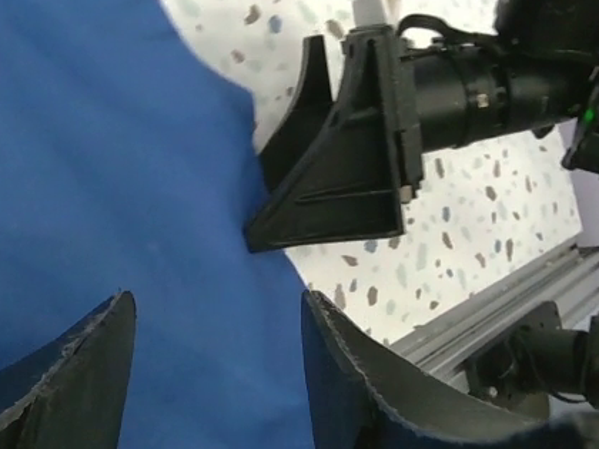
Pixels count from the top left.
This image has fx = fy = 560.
Prompt: Point <241, 100> — depth? Give it in cm.
Response: 31.3 centimeters

Prompt: Is point <70, 81> less than 40 centimeters out from the lens? Reply YES or NO.
Response: YES

Prompt: Camera-to-point <357, 272> range? Give it in cm.
Response: 45.3 centimeters

Prompt: Given 38 centimeters, is point <184, 116> nearer the camera than that? Reply YES or NO.
Response: YES

Prompt: What's the camera's distance to point <36, 168>? Give it in cm.
Response: 20.8 centimeters

Prompt: Estimate depth: point <511, 377>. Give it in cm.
Response: 56.8 centimeters

